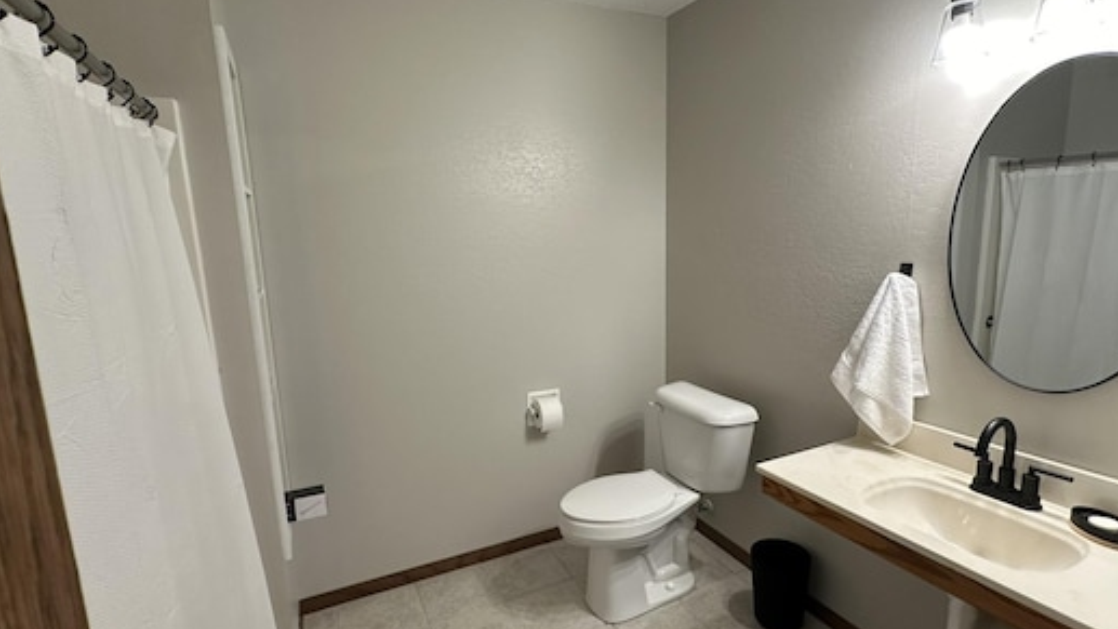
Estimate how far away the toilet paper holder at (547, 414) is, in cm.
244.6
